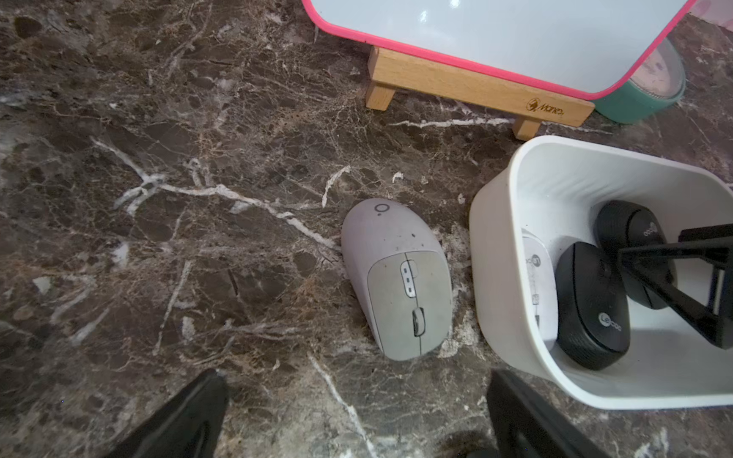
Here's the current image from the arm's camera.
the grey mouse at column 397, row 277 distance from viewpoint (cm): 18.0
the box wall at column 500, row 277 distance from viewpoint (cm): 19.2
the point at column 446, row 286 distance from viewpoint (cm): 19.2
